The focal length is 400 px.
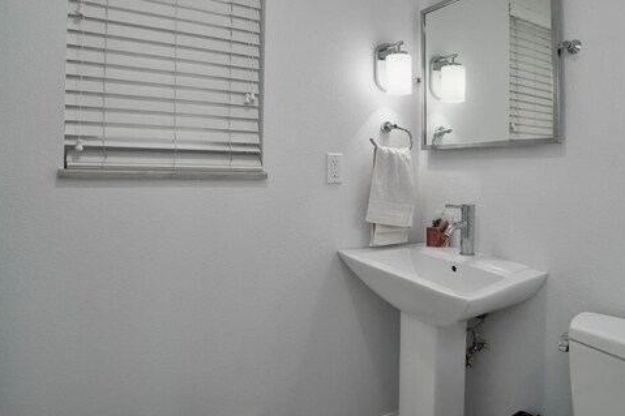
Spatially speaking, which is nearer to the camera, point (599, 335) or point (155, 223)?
point (599, 335)

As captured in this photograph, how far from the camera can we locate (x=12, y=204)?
46.7 inches

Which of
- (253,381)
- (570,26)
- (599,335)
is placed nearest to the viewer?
(599,335)

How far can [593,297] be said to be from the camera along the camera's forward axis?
4.00 feet

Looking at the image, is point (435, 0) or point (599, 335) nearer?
point (599, 335)

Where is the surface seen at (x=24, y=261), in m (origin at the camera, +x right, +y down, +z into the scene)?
(-0.83, 0.15, 1.21)

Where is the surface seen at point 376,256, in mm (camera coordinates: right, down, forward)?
(261, 191, 1597)

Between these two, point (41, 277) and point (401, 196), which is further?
point (401, 196)

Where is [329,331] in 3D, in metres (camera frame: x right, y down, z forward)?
(0.07, 0.51, 1.67)

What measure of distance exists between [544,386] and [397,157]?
99cm

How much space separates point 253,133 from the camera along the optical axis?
59.2 inches

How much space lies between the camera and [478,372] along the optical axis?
5.32 ft

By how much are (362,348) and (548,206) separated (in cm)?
96

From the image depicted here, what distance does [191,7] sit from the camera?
136 cm

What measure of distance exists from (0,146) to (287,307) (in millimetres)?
1043

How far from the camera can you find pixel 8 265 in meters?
1.20

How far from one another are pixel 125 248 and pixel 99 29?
69 cm

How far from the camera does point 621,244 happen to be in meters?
1.14

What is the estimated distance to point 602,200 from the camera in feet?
3.86

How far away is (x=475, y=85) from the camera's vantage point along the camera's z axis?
154 cm

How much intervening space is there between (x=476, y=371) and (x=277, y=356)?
81cm

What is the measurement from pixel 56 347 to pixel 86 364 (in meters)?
0.10

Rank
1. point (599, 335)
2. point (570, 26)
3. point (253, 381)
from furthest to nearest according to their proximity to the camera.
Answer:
point (253, 381)
point (570, 26)
point (599, 335)
